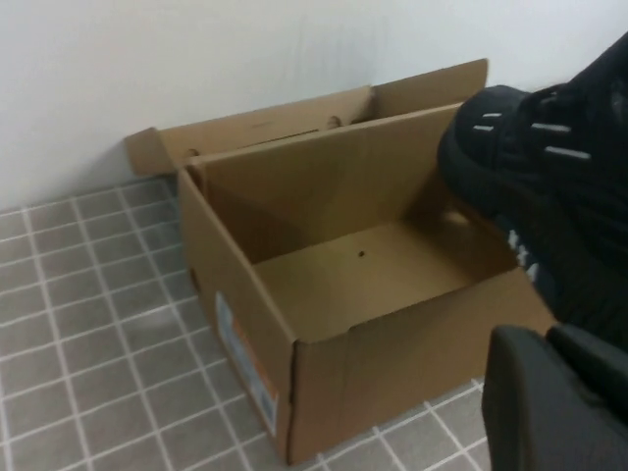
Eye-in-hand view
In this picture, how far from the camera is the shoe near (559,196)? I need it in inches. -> approximately 11.4 inches
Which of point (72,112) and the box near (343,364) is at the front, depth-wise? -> the box near (343,364)
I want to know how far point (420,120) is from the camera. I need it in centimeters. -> approximately 55.7 centimeters
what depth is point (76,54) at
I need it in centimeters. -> approximately 58.3 centimeters
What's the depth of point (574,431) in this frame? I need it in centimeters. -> approximately 7.2 centimeters
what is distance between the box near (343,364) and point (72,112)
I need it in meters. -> approximately 0.418 meters
